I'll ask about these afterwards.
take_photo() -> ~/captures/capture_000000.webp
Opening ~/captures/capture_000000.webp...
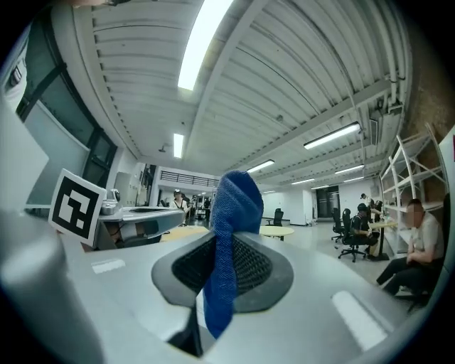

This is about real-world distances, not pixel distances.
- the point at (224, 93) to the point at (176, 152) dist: 1.79 metres
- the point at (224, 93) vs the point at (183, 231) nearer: the point at (224, 93)
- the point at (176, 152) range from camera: 2.48 metres
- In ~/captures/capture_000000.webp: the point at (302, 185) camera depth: 4.70 metres
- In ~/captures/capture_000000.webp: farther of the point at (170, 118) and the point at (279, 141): the point at (279, 141)
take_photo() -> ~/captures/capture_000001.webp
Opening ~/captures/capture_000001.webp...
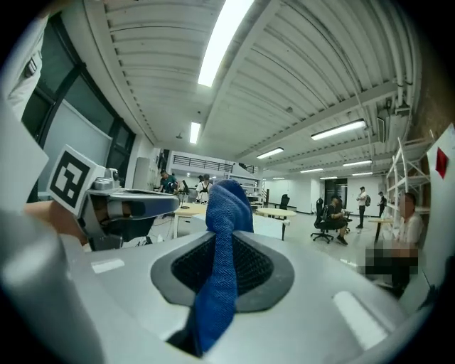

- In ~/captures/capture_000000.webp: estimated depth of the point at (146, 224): 0.12 metres
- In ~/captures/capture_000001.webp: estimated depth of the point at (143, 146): 2.83 metres
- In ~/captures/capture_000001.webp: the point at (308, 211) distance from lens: 4.48 metres
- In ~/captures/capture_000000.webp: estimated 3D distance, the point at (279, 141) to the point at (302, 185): 3.71 metres
